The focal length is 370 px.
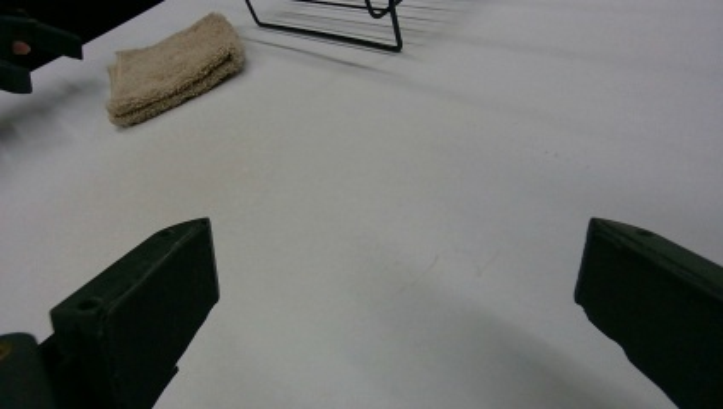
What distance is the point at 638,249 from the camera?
0.071 m

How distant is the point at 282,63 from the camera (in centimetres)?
32.0

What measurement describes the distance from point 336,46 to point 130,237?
0.216 meters

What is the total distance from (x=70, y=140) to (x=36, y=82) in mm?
217

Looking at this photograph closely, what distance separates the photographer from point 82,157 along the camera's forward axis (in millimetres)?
302

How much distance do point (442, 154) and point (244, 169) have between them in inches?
4.84

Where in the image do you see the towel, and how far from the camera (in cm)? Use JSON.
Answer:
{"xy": [174, 70], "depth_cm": 33.0}

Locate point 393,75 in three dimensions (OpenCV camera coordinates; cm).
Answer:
(2.3, -9.2, 26.2)

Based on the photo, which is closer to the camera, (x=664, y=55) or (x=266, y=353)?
(x=266, y=353)

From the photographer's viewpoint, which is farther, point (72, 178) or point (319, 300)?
point (72, 178)

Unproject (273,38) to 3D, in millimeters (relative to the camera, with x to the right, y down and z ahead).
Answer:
(-85, -164, 361)

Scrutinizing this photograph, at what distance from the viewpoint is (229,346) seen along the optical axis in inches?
6.16

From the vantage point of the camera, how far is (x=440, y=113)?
22.2cm

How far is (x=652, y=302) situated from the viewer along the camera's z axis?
0.069 meters

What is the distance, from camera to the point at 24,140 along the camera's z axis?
352 millimetres

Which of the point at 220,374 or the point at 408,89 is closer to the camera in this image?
the point at 220,374

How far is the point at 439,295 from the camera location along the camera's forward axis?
14.8 cm

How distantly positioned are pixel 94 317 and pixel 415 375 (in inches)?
4.17
